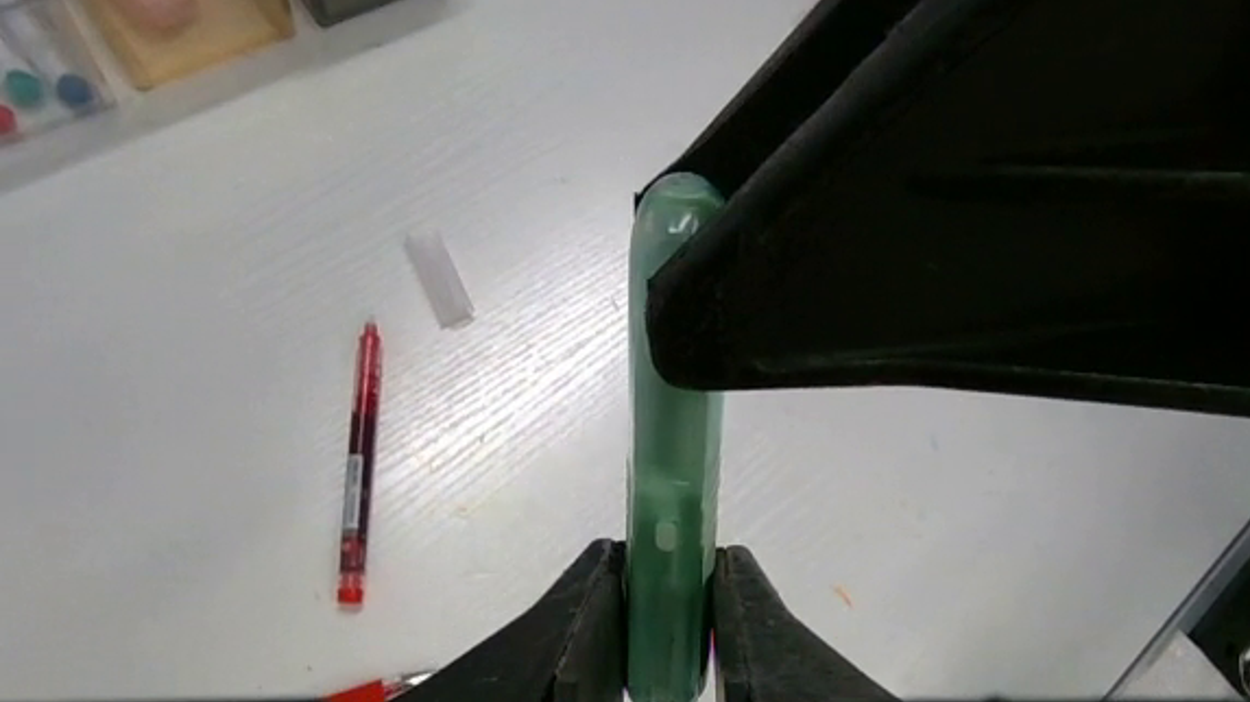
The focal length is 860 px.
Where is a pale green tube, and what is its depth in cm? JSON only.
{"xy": [677, 443], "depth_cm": 11.7}
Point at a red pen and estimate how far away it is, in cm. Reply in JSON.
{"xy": [371, 349], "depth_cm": 35.0}
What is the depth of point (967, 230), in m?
0.085
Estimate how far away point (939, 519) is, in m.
0.400
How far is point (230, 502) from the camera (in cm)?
32.7
